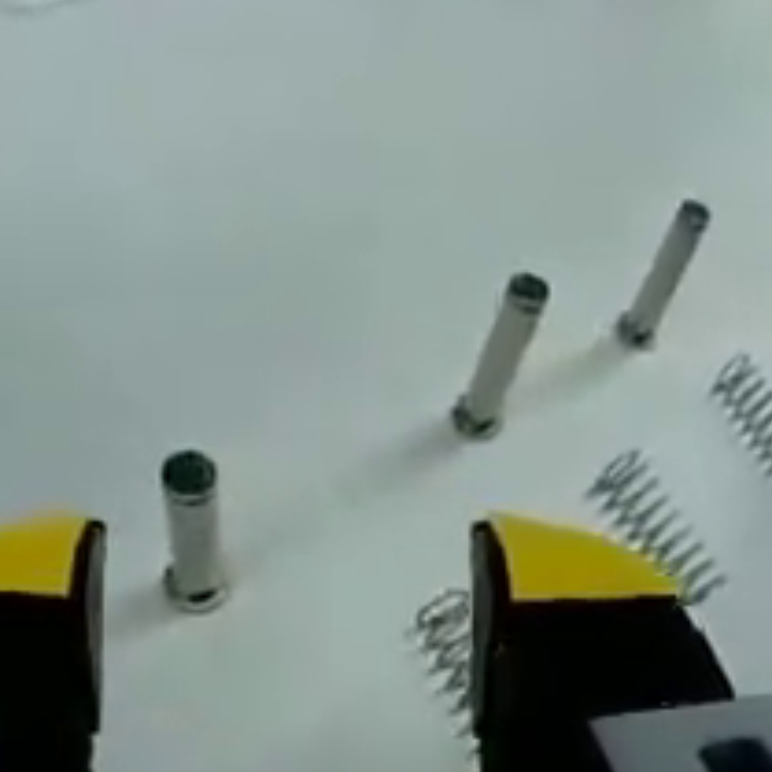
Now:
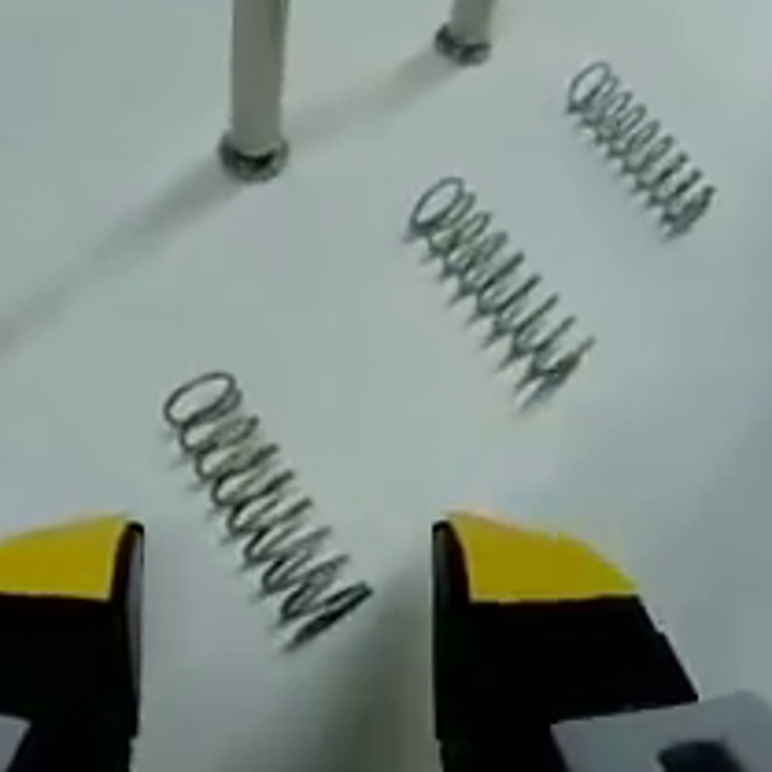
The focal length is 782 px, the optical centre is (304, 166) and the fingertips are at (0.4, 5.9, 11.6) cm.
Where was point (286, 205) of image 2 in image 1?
[501, 461]
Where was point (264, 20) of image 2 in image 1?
[521, 330]
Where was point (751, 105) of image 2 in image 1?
out of view
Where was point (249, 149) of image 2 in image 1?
[477, 415]
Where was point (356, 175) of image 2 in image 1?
[555, 440]
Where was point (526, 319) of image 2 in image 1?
[677, 559]
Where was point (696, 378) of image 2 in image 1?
out of view
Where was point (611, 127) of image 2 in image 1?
[747, 406]
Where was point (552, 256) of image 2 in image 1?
[699, 512]
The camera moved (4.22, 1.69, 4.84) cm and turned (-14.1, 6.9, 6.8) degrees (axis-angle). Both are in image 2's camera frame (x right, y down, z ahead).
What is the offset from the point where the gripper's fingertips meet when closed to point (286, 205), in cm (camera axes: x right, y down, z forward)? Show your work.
Same point in image 1: (501, 461)
Lens distortion: too large to triangulate
Estimated depth ≈ 18.6 cm
Right of the camera = (x - centre x) × depth / focal length = (286 - 304) × 18.6 / 782 = -0.4 cm
Down from the camera = (y - centre y) × depth / focal length = (205 - 166) × 18.6 / 782 = 0.9 cm
Offset = (right, down, depth) - fingertips = (-0.4, 0.9, 18.6) - (0.4, 5.9, 11.6) = (-0.8, -5.0, 7.0) cm
Between the fingers? no
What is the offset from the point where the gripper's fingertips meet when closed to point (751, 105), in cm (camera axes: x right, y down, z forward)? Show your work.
Same point in image 1: out of view, so can't triangulate
Estimated depth ≈ 22.6 cm
Right of the camera ≈ 14.7 cm
Down from the camera ≈ -2.0 cm
Offset = (right, down, depth) - fingertips = (14.7, -2.0, 22.6) - (0.4, 5.9, 11.6) = (14.3, -7.9, 11.0) cm
Between the fingers? no
